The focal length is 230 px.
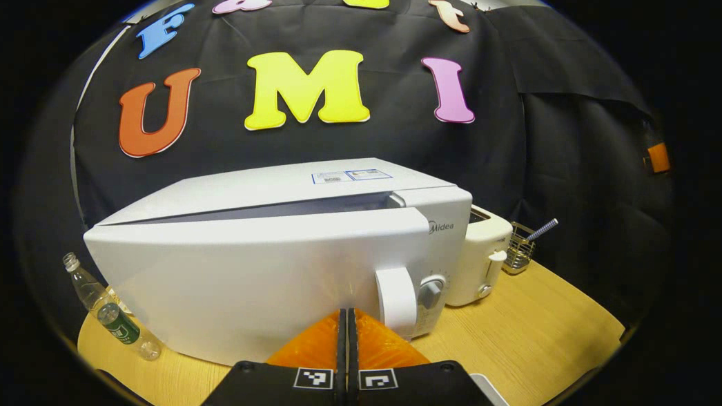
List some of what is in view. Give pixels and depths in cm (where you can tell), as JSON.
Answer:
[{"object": "toaster", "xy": [484, 262], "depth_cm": 27.9}, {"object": "door", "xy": [238, 289], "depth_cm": 12.2}, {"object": "microwave oven", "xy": [273, 254], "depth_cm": 11.9}, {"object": "plastic bottle", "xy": [112, 309]}]

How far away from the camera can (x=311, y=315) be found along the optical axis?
5.48 inches

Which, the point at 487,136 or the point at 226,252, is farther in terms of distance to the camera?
the point at 487,136

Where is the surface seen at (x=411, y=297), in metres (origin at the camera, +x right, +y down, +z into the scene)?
(0.033, 0.068, 0.126)

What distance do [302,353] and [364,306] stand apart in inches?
2.86

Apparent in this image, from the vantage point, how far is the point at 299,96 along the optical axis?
0.534m

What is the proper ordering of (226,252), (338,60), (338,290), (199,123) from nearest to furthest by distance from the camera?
(226,252) → (338,290) → (199,123) → (338,60)

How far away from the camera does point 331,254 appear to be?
12.7cm

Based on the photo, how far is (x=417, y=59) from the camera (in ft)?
1.940

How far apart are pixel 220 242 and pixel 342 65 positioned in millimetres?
663

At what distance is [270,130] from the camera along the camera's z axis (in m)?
0.529

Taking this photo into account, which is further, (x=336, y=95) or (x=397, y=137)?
(x=397, y=137)

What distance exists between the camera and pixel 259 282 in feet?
0.403

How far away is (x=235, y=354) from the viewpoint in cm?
14.7

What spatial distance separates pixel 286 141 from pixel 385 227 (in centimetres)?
51.3

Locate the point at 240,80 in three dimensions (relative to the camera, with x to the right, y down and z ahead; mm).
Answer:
(-330, -399, 459)

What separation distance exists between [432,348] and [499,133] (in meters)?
0.837

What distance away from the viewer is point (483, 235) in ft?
0.893
